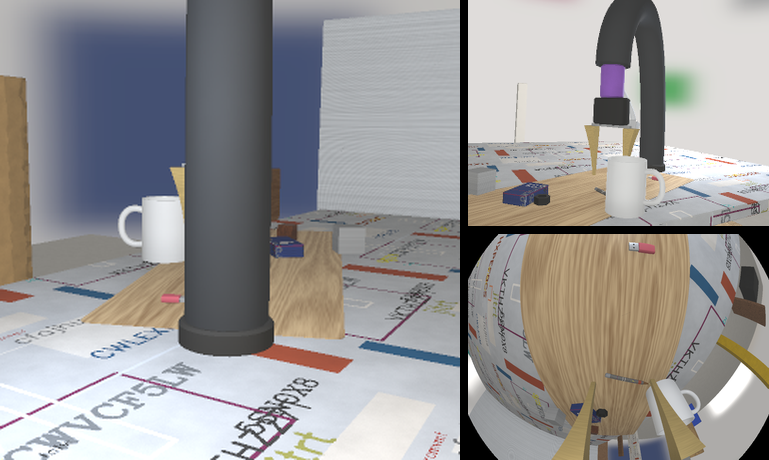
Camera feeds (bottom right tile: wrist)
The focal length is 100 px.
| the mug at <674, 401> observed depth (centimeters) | 13.6 |
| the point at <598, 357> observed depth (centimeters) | 15.4 |
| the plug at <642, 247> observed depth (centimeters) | 8.1 |
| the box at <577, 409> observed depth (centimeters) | 19.3 |
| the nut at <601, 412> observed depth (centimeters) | 21.4 |
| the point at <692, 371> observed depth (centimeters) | 18.7 |
